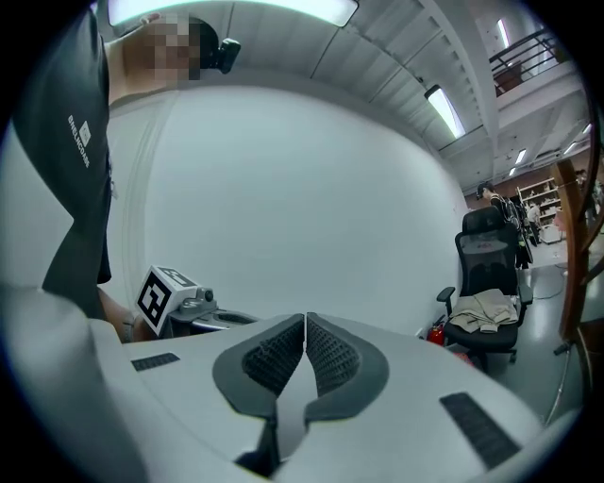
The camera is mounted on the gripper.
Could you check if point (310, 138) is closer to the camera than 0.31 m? Nope
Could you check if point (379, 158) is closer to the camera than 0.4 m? Nope
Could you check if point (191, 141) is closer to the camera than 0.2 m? Nope
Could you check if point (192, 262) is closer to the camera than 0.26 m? Nope
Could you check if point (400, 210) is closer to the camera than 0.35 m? Nope
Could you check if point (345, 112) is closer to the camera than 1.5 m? Yep
